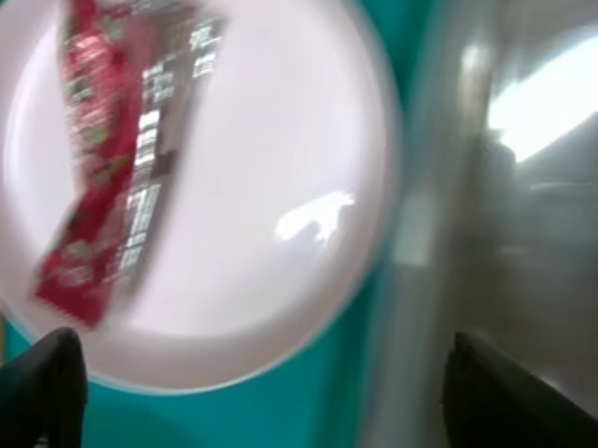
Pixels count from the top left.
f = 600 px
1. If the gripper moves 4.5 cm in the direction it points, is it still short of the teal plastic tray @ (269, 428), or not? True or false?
true
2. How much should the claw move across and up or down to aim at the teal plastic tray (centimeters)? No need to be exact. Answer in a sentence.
The offset is 0 cm right and 12 cm down.
